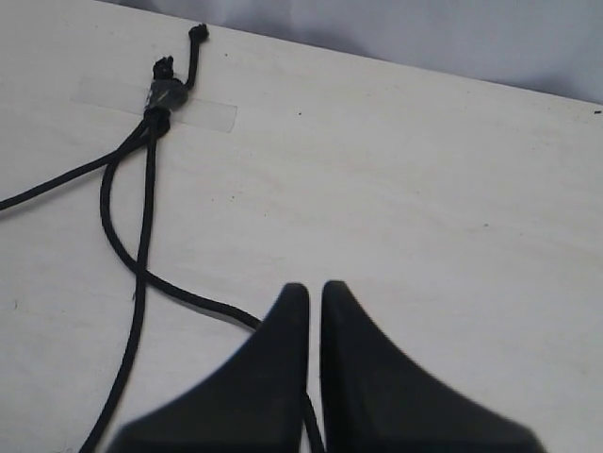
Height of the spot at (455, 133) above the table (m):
0.00
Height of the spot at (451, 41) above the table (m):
0.03
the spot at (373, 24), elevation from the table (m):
0.03
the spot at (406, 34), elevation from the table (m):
0.03
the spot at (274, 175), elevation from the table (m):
0.00
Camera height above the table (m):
0.31
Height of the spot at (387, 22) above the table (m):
0.04
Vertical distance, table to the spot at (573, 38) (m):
0.06
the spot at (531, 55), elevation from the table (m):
0.04
